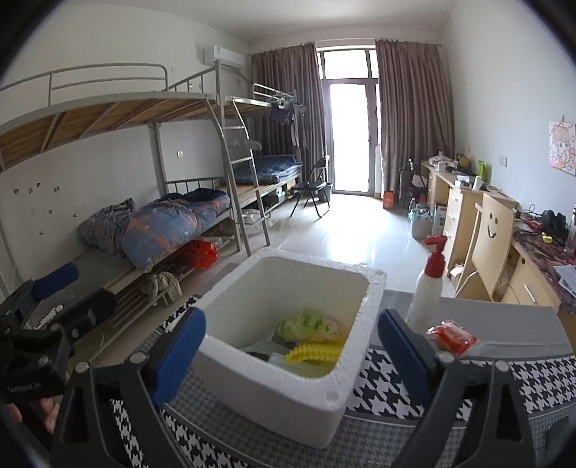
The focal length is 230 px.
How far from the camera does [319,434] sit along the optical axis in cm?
14.2

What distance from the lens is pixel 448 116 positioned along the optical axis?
2455mm

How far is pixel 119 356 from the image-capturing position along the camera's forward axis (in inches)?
39.25

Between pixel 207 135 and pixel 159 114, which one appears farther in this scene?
pixel 207 135

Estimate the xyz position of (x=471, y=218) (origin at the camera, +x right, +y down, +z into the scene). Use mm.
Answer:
(1349, -136, 1284)

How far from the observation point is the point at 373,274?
0.243 meters

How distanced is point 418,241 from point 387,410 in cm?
234.1

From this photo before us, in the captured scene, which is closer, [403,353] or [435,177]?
[403,353]

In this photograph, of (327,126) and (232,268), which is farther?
(327,126)

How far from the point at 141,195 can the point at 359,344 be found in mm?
2566

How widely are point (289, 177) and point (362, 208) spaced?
1139mm

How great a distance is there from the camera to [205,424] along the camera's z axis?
0.210m

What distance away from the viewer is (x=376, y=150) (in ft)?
10.893

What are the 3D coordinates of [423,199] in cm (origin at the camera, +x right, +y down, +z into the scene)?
(172.4, -46.3, 252.0)

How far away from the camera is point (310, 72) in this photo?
302.0cm

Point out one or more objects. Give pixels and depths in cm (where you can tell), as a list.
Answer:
- red packet [453, 337]: 27.5 cm
- blue quilt [161, 231]: 117.9 cm
- smiley-face chair [492, 239]
- white foam box [328, 397]: 12.0 cm
- houndstooth-clothed table [533, 380]

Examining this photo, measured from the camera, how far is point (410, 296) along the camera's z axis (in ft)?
1.356

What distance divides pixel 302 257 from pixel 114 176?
232.4 centimetres
